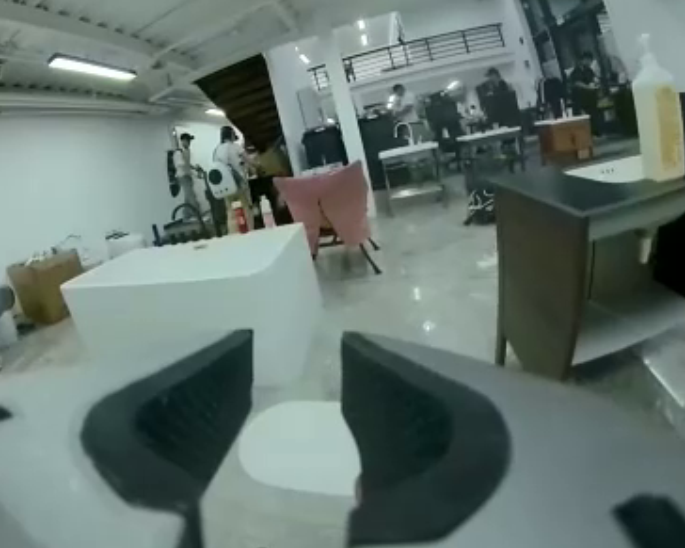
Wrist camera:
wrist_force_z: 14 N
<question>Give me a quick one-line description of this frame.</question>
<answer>A wrist-camera view past two dark gripper fingers into a bright white indoor space with several work tables and sinks, a pink-draped chair and people in the background.</answer>
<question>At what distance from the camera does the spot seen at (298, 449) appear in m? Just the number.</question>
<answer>0.96</answer>
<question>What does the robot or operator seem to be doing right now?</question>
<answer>Moving through a workshop, gripper empty</answer>
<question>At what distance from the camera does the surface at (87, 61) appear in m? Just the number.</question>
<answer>1.55</answer>
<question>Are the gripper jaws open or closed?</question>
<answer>The jaws are open with a gap between them.</answer>
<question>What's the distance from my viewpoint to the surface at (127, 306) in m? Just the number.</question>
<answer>1.18</answer>
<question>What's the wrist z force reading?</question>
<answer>14 N</answer>
